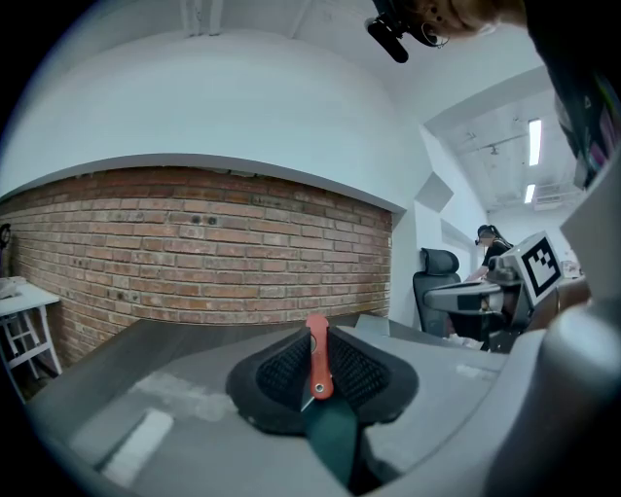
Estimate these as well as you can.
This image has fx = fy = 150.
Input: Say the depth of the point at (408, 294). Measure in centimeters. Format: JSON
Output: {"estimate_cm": 79.1}
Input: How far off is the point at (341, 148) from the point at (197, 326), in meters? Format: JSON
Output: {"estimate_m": 1.051}
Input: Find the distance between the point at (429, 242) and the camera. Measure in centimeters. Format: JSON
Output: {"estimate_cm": 83.5}
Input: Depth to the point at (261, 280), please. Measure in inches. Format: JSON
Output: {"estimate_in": 24.1}
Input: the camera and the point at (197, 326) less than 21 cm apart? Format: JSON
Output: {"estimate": false}
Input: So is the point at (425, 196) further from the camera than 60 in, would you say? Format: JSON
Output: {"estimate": false}
